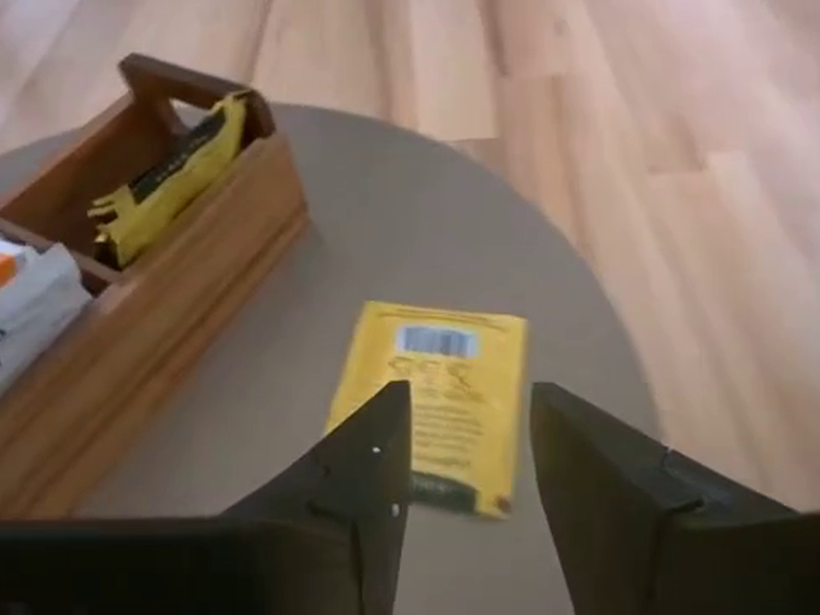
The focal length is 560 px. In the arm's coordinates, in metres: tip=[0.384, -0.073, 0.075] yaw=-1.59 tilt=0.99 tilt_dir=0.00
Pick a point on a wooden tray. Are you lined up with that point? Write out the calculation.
Wooden tray: pixel (24, 463)
Going straight down, the gripper lands at: (464, 522)
Offset right in the picture ≈ -0.125 m
Offset up in the picture ≈ 0.007 m
Picture right, in the arm's axes = (cos(yaw), sin(yaw)) = (cos(-1.59), sin(-1.59)) = (-0.019, -1.000)
Picture up, in the arm's axes = (-sin(yaw), cos(yaw)) = (1.000, -0.019)
Move = offset right × picture right + offset up × picture up = -0.125 × (-0.019, -1.000) + 0.007 × (1.000, -0.019) = (0.009, 0.125) m
Target = tip + move = (0.384, -0.073) + (0.009, 0.125) = (0.393, 0.052) m
Length of the move = √(0.009² + 0.125²) = 0.125 m
Lined up (within 0.02 m)? 0.125 ≥ 0.02, so no
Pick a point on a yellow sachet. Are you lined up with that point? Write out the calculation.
Yellow sachet: pixel (453, 351)
Going straight down, the gripper lands at: (464, 522)
Offset right in the picture ≈ -0.002 m
Offset up in the picture ≈ 0.060 m
Picture right, in the arm's axes = (cos(yaw), sin(yaw)) = (cos(-1.59), sin(-1.59)) = (-0.019, -1.000)
Picture up, in the arm's axes = (-sin(yaw), cos(yaw)) = (1.000, -0.019)
Move = offset right × picture right + offset up × picture up = -0.002 × (-0.019, -1.000) + 0.060 × (1.000, -0.019) = (0.060, 0.001) m
Target = tip + move = (0.384, -0.073) + (0.060, 0.001) = (0.444, -0.072) m
Length of the move = √(0.060² + 0.001²) = 0.060 m
Lined up (within 0.02 m)? 0.060 ≥ 0.02, so no
